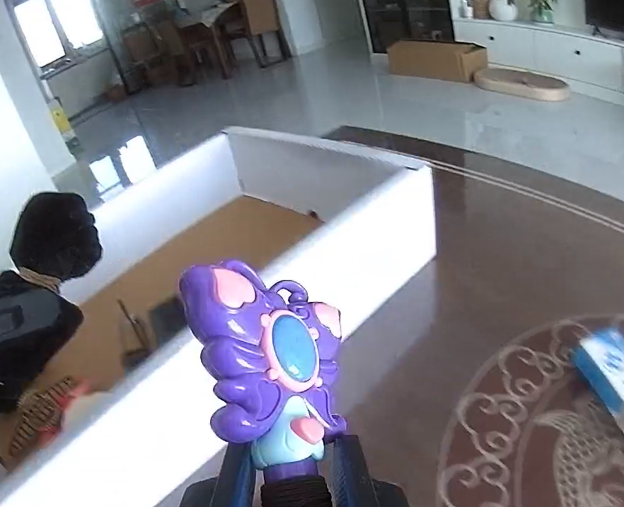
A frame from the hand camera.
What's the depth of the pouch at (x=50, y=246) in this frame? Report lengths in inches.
8.1 in
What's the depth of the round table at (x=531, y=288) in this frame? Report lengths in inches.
14.4 in
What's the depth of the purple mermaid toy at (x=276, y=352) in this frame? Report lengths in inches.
4.3 in
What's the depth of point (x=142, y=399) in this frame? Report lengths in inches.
9.1 in
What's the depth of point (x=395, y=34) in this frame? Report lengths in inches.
122.6 in
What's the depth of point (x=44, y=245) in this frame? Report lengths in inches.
8.1 in
